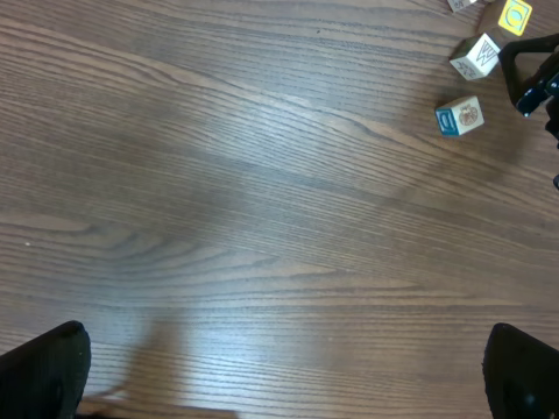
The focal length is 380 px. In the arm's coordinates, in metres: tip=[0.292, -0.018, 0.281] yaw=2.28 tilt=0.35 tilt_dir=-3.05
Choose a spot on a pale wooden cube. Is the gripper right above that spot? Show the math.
Pale wooden cube: at (495, 16)
Going straight down, the gripper lands at: (221, 194)
Error right in the image ≈ 0.270 m
Error up in the image ≈ 0.176 m
Image right, in the arm's axes = (cos(yaw), sin(yaw)) = (cos(2.28), sin(2.28)) = (-0.651, 0.759)
Image up, in the arm's axes = (-sin(yaw), cos(yaw)) = (-0.759, -0.651)
Move = error right · image right + error up · image up = 0.270 · (-0.651, 0.759) + 0.176 · (-0.759, -0.651) = (-0.309, 0.090) m
Goal = tip + move = (0.292, -0.018) + (-0.309, 0.090) = (-0.017, 0.072) m
Length of the move = √((-0.309)² + 0.090²) = 0.322 m
Lined up (within 0.02 m)? 0.322 ≥ 0.02, so no
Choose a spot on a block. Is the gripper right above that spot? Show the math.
Block: at (459, 115)
Going straight down, the gripper lands at: (221, 194)
Error right in the image ≈ 0.234 m
Error up in the image ≈ 0.079 m
Image right, in the arm's axes = (cos(yaw), sin(yaw)) = (cos(2.28), sin(2.28)) = (-0.651, 0.759)
Image up, in the arm's axes = (-sin(yaw), cos(yaw)) = (-0.759, -0.651)
Move = error right · image right + error up · image up = 0.234 · (-0.651, 0.759) + 0.079 · (-0.759, -0.651) = (-0.212, 0.126) m
Goal = tip + move = (0.292, -0.018) + (-0.212, 0.126) = (0.080, 0.108) m
Length of the move = √((-0.212)² + 0.126²) = 0.247 m
Lined up (within 0.02 m)? 0.247 ≥ 0.02, so no
